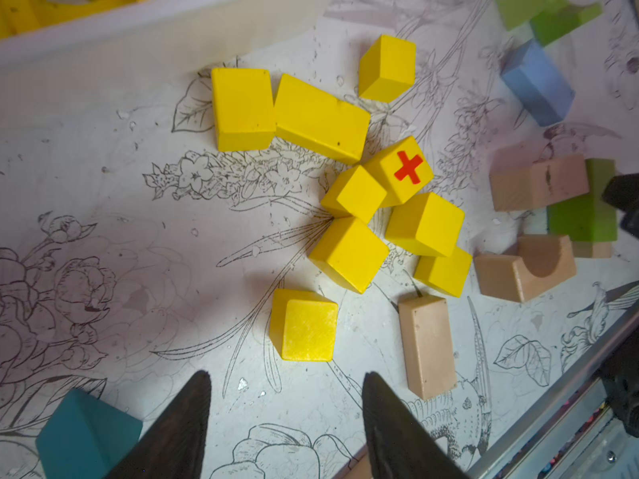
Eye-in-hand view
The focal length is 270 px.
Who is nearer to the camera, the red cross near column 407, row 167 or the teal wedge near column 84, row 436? teal wedge
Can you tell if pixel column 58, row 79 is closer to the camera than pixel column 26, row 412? Yes.
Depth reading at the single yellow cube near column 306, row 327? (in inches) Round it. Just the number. 6
